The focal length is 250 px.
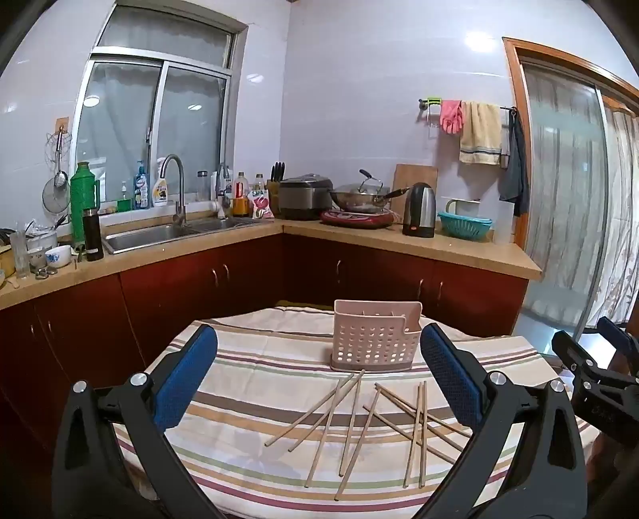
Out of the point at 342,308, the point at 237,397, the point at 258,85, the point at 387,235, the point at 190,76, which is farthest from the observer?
the point at 258,85

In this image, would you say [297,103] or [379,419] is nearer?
[379,419]

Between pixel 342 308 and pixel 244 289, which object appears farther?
pixel 244 289

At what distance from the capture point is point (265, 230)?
108.2cm

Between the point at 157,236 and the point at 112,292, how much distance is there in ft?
1.153

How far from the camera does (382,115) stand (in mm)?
1310

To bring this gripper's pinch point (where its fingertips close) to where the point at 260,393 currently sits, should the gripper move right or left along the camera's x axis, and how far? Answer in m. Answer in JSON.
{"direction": "left", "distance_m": 0.114}

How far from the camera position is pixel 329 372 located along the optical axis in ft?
1.586

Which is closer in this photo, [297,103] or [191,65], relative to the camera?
[191,65]

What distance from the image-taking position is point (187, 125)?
1.301m

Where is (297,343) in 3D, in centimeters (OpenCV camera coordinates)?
(-5.5, 21.0, 58.2)

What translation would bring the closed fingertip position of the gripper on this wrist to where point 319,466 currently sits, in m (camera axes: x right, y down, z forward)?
(-0.001, 0.272, 0.136)

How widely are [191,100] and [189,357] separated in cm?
183.1

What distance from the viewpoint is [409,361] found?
1.569 feet

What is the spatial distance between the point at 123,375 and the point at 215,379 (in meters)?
0.523

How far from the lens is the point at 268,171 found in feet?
5.782

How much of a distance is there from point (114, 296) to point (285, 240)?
816 millimetres

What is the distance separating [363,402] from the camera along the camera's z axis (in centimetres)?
39.9

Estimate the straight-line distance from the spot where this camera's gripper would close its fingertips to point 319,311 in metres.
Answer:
0.644

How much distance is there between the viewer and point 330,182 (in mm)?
1364

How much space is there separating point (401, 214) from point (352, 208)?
0.345 metres

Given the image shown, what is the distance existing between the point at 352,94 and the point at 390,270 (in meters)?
1.227

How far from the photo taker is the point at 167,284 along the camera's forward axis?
0.723 m

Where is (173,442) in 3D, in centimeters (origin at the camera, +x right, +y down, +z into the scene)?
(-23.8, 29.9, 26.0)

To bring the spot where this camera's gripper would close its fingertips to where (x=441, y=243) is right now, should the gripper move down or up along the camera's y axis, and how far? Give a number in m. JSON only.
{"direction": "up", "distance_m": 0.093}

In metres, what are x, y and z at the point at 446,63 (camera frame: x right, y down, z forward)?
(0.754, -1.161, 0.976)

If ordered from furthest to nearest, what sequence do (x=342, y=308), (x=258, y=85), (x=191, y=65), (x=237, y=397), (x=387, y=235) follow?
(x=258, y=85) > (x=191, y=65) > (x=387, y=235) > (x=342, y=308) > (x=237, y=397)
